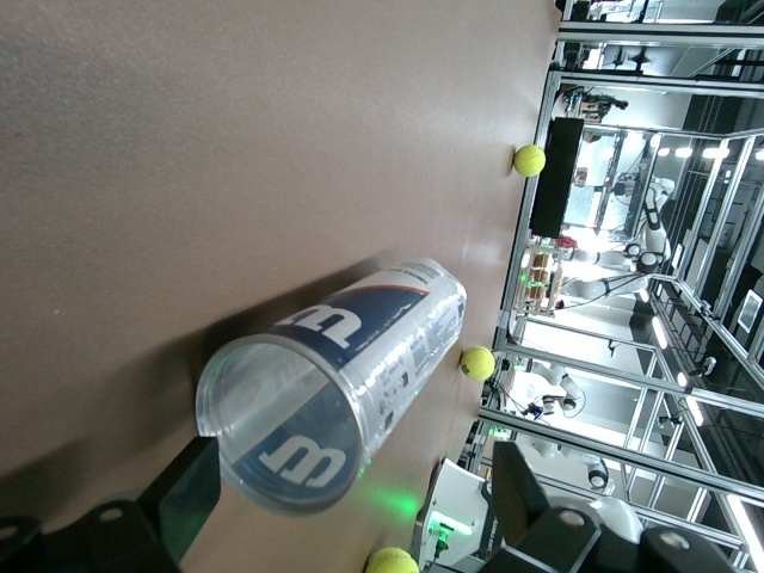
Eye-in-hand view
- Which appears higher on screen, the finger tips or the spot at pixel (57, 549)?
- the finger tips
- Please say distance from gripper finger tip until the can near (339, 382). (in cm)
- about 3.0 centimetres
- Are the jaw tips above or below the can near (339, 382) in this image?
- below
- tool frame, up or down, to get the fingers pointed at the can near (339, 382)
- up
